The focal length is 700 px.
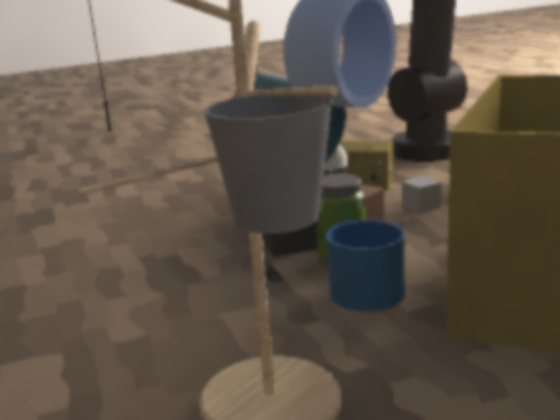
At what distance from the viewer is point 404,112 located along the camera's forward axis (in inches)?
53.13

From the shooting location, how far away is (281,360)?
692mm

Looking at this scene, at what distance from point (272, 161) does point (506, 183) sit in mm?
307

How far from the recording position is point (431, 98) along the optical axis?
51.32 inches

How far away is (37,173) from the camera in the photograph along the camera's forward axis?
1.48 m

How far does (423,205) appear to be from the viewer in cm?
108.9

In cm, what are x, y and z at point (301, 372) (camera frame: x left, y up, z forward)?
(-2.0, -15.7, 66.9)

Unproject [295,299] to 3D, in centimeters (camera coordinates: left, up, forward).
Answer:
(-1.8, -10.9, 84.6)

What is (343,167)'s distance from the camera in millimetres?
1064

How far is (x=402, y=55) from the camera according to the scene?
105.39 inches

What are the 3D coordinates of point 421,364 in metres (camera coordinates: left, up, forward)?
(-0.140, -0.153, 0.695)

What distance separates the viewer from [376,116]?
68.75 inches

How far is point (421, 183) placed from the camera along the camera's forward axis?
3.586ft
